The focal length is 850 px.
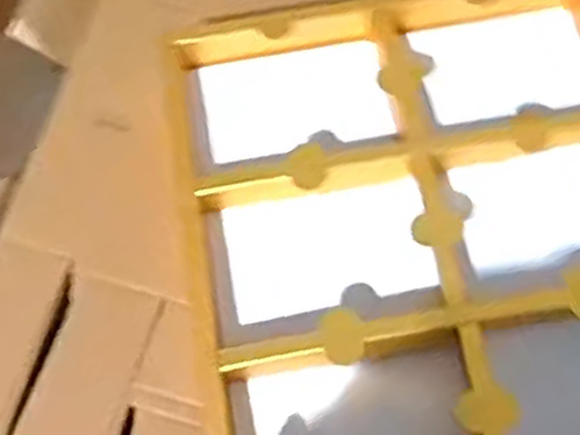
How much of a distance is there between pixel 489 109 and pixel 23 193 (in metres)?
0.420

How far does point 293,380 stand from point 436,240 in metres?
0.151

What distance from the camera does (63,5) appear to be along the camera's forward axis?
35.71 inches

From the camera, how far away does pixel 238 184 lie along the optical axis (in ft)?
2.244

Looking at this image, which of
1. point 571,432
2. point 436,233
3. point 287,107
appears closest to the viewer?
point 571,432

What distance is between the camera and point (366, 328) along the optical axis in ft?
2.011

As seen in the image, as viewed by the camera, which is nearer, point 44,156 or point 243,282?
point 243,282

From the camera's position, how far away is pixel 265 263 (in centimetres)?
67.4

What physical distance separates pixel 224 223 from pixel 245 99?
119mm

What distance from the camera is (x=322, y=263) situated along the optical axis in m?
0.678

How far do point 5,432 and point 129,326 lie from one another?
0.411 feet

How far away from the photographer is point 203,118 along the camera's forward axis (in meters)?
0.730

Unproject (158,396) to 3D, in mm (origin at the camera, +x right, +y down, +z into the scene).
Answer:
(-104, 143, 685)

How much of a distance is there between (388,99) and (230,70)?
137 mm

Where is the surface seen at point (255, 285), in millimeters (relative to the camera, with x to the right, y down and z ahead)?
(-26, 54, 667)

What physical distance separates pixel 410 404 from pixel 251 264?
16.4cm

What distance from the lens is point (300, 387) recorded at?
0.633 m

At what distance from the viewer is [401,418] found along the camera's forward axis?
2.048 feet

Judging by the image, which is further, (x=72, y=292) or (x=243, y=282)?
(x=72, y=292)

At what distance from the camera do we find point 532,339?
60.1cm

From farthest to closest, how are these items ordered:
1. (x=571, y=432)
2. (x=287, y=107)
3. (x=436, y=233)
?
(x=287, y=107) > (x=436, y=233) > (x=571, y=432)

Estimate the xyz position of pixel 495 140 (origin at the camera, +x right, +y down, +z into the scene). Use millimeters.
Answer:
(171, -64, 698)

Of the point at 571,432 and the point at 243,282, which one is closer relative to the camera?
the point at 571,432
